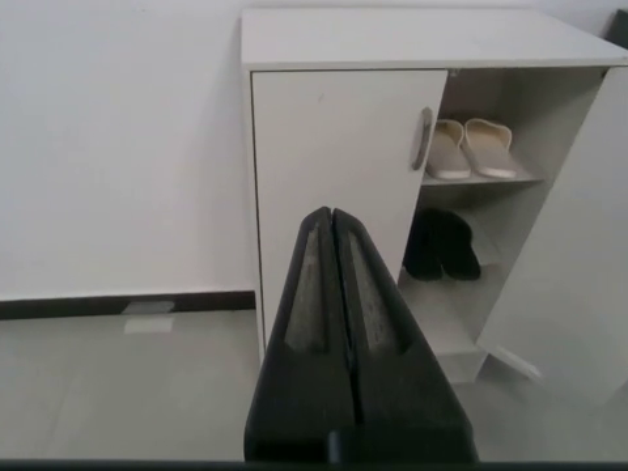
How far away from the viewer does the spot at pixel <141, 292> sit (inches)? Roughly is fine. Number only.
44

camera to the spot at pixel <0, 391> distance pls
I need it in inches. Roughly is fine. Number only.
38

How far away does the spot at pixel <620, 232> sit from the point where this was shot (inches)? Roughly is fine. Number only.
29

